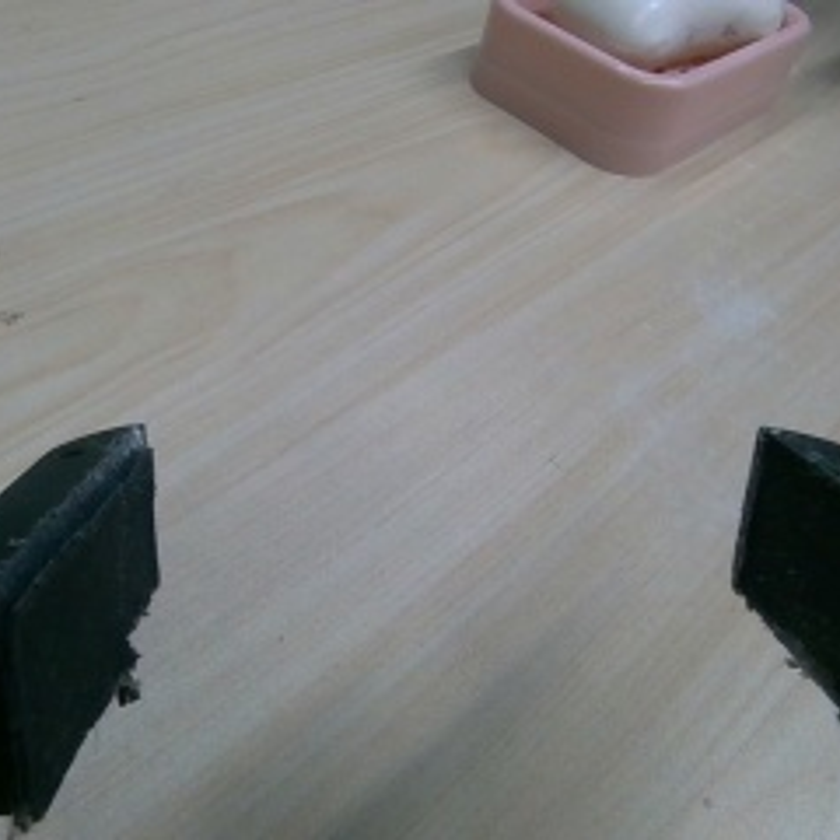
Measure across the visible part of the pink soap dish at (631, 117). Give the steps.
True span ~ 12.6 cm
Edges: (473, 85), (778, 90)
Apparent span = sqrt((778 - 473)**2 + (90 - 85)**2) = 305 px
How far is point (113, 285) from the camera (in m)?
0.20
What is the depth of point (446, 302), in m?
0.22
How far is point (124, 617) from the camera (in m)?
0.09
